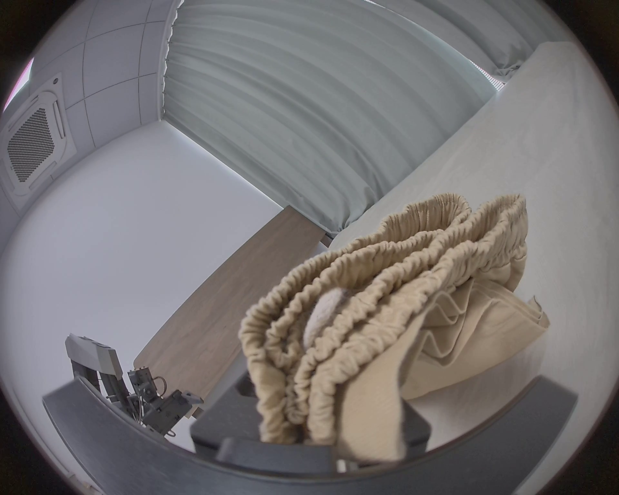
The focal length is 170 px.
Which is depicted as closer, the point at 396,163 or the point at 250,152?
the point at 396,163

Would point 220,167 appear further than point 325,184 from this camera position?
Yes

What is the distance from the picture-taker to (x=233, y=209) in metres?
1.214

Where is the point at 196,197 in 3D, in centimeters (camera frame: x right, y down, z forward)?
(-87.2, -39.5, 112.4)

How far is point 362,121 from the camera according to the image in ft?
2.467

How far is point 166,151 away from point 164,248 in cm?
111.7

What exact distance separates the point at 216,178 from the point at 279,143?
65.3 cm

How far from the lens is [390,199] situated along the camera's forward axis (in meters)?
0.797

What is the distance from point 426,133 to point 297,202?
1003mm

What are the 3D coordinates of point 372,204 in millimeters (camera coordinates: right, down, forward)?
(424, -286, 1044)

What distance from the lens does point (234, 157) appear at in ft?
4.155

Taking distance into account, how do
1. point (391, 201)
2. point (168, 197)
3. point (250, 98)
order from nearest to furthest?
1. point (391, 201)
2. point (250, 98)
3. point (168, 197)

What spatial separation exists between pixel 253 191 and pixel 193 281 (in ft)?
2.923

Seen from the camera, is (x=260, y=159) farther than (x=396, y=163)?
Yes

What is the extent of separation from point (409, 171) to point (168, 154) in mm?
2020

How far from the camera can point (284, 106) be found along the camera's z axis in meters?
0.852

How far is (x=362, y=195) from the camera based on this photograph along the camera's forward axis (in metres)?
1.029

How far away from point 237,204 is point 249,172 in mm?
297

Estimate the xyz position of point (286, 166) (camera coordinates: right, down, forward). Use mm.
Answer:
(-162, -606, 1163)

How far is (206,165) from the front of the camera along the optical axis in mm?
1306

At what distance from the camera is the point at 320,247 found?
1322mm

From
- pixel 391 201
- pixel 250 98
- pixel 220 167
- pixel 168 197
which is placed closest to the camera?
pixel 391 201

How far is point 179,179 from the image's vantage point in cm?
112.6
